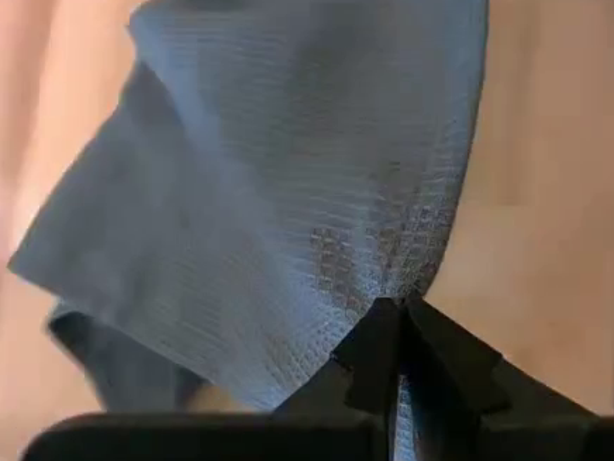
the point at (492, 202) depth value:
270 mm
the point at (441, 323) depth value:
87 mm
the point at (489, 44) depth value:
279 mm
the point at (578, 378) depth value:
252 mm
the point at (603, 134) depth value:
262 mm
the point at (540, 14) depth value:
275 mm
